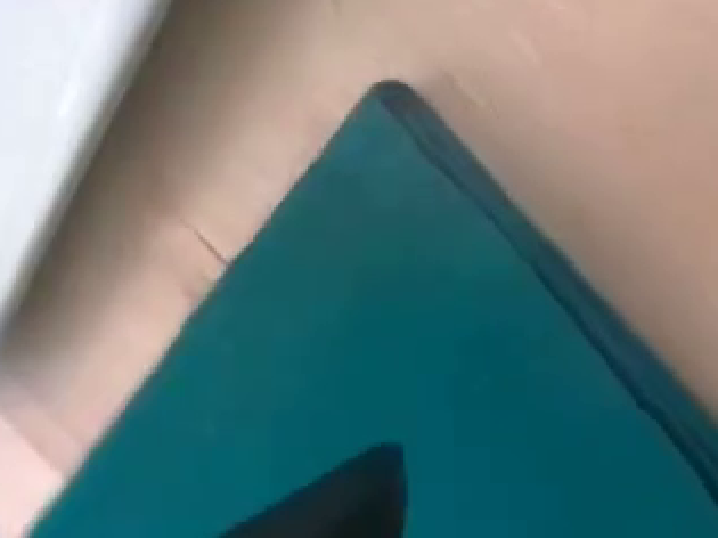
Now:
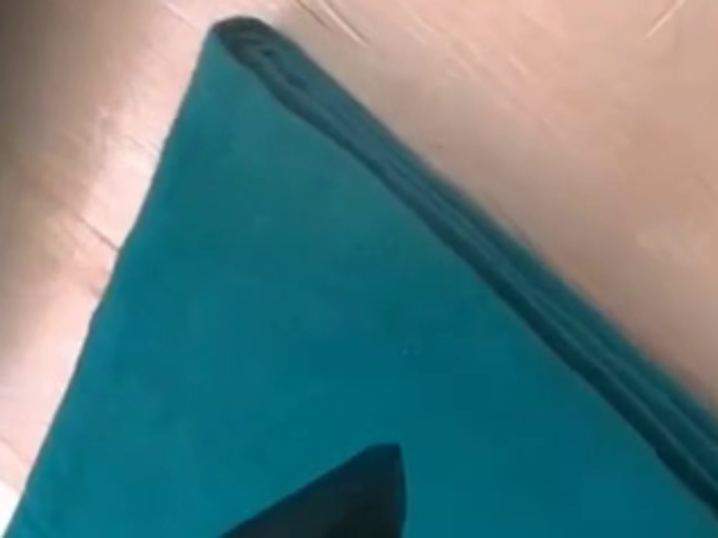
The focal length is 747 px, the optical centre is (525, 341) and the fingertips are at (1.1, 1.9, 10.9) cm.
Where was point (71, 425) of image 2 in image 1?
[134, 415]
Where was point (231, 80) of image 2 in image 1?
[377, 132]
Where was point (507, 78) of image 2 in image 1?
[611, 159]
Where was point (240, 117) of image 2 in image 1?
[375, 161]
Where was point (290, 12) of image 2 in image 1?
[439, 86]
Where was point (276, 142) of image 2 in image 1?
[402, 179]
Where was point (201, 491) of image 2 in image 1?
[237, 493]
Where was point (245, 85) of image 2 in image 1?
[389, 136]
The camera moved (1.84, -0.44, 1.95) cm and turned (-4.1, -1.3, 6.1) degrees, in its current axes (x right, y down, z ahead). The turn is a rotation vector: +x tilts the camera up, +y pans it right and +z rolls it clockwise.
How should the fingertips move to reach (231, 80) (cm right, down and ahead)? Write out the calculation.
Match in image 1: (377, 132)
Lens distortion: small
Corrected for the turn = (377, 132) rotated by (4.1, 1.3, -6.1) degrees = (367, 91)
Disparity in x = 367 - 231 = 136 px
Pixels from centre = 367 - 525 = -158 px
Depth = (focal length * move right - pixels from centre * move ahead) / disparity = (747 * 1.84 - (-158) * 1.95) / 136 = (1374.48 - (-308.1)) / 136 = 1682.58 / 136 = 12.4 cm
Right of the camera = (x - centre x) * depth / focal length = (231 - 525) * 12.4 / 747 = -4.9 cm
Down from the camera = (y - centre y) * depth / focal length = (80 - 341) * 12.4 / 747 = -4.3 cm
From the fingertips = (right, down, depth) - fingertips = (-4.9, -4.3, 12.4) - (1.1, 1.9, 10.9) = (-6.0, -6.2, 1.5) cm
Between the fingers? no
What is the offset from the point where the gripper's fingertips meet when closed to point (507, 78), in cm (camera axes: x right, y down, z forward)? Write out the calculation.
Match in image 1: (611, 159)
Lens distortion: small
Corrected for the turn = (611, 159) rotated by (4.1, 1.3, -6.1) degrees = (607, 92)
Disparity in x = 607 - 507 = 100 px
Pixels from centre = 607 - 525 = 82 px
Depth = (focal length * move right - pixels from centre * move ahead) / disparity = (747 * 1.84 - 82 * 1.95) / 100 = (1374.48 - 159.9) / 100 = 1214.58 / 100 = 12.1 cm
Right of the camera = (x - centre x) * depth / focal length = (507 - 525) * 12.1 / 747 = -0.3 cm
Down from the camera = (y - centre y) * depth / focal length = (78 - 341) * 12.1 / 747 = -4.3 cm
From the fingertips = (right, down, depth) - fingertips = (-0.3, -4.3, 12.1) - (1.1, 1.9, 10.9) = (-1.4, -6.2, 1.2) cm
Between the fingers? no
